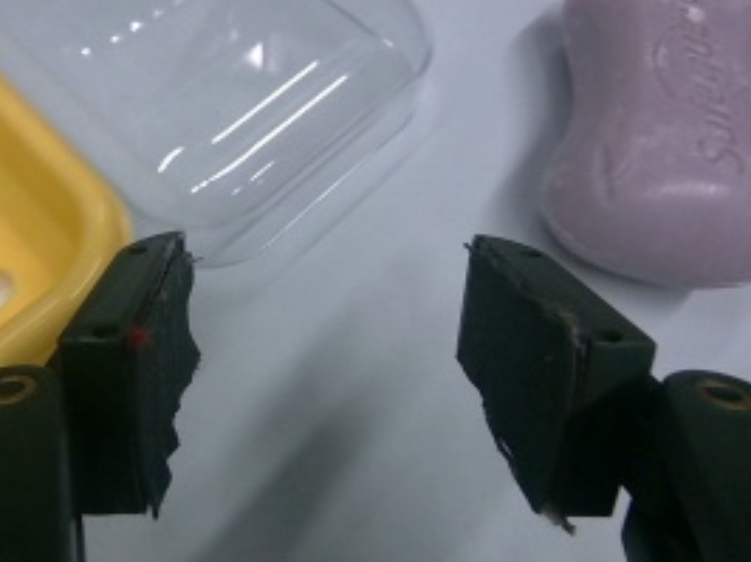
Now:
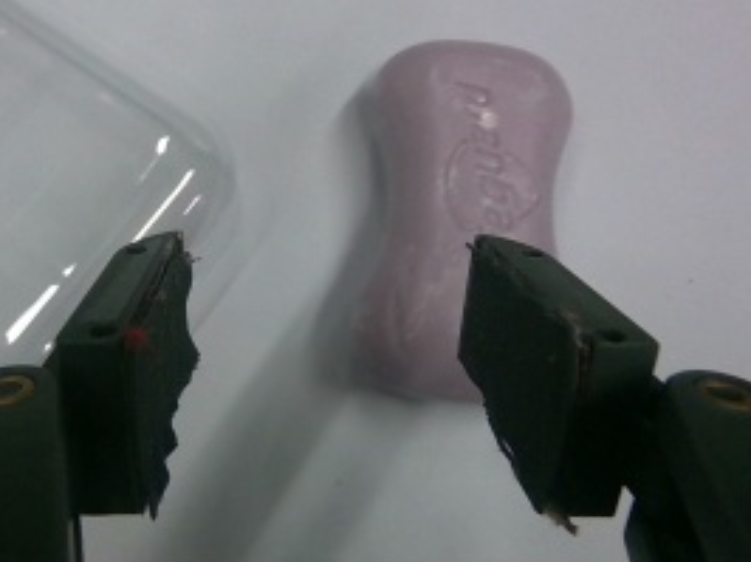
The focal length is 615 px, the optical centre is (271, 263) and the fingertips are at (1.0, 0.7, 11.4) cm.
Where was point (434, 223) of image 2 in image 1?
[643, 90]
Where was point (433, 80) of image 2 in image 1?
out of view
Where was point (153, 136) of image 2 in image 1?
[339, 28]
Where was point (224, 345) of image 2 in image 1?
[375, 225]
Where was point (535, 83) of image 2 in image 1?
out of view
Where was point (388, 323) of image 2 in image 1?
[592, 173]
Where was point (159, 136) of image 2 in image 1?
[344, 29]
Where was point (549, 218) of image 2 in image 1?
out of view
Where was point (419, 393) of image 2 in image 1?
[613, 256]
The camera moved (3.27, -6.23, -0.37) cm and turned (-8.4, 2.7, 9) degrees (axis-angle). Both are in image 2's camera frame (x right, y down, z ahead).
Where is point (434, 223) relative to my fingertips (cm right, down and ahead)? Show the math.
Match in image 1: (643, 90)
Lens distortion: small
With the camera's turn undone = (643, 90) rotated by (8.4, -2.7, -9) degrees = (586, -63)
Disparity in y = -63 − 223 = -286 px
Pixels from centre = -63 − 263 = -326 px
Depth = (focal length × move down − pixels from centre × move ahead) / disparity = (615 × (-6.23) − (-326) × (-0.37)) / (-286) = (-3831.45 − 120.62) / (-286) = -3952.07 / (-286) = 13.8 cm
Right of the camera = (x − centre x) × depth / focal length = (434 − 271) × 13.8 / 615 = 3.7 cm
Down from the camera = (y − centre y) × depth / focal length = (223 − 263) × 13.8 / 615 = -0.9 cm
Offset = (right, down, depth) − fingertips = (3.7, -0.9, 13.8) − (1.0, 0.7, 11.4) = (2.7, -1.6, 2.4) cm
Is that point where the fingertips would close? no
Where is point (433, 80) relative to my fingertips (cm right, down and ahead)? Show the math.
Match in image 1: out of view, so can't triangulate
Depth by eye ≈ 14.7 cm
Right of the camera = (x − centre x) × depth / focal length = (433 − 271) × 14.7 / 615 = 3.9 cm
Down from the camera = (y − centre y) × depth / focal length = (80 − 263) × 14.7 / 615 = -4.4 cm
Offset = (right, down, depth) − fingertips = (3.9, -4.4, 14.7) − (1.0, 0.7, 11.4) = (2.9, -5.1, 3.3) cm
Is that point where the fingertips would close? no
